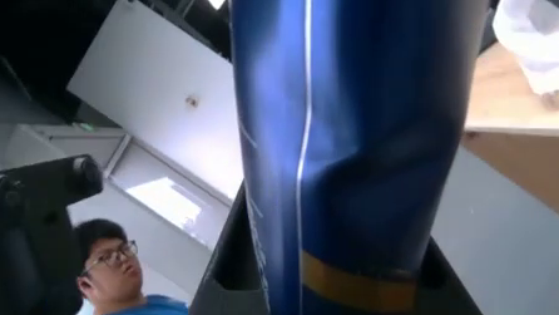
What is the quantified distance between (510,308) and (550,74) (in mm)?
1704

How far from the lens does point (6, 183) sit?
185 mm

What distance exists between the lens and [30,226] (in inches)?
7.97

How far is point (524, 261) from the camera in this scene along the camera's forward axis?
1907mm

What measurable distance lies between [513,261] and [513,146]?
45.28 inches

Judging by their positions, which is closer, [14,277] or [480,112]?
[14,277]

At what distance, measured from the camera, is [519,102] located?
638mm

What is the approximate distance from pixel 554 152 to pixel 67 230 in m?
1.266

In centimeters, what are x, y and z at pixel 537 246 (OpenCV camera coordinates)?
(123.5, 42.8, 190.7)

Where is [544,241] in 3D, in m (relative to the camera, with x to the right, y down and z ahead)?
(1.252, 0.398, 1.880)

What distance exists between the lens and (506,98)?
693 mm

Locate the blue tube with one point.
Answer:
[351, 121]

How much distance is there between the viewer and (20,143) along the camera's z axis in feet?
8.064

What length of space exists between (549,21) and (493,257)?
180.1 cm

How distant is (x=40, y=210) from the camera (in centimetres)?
20.8

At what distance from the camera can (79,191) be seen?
0.790ft
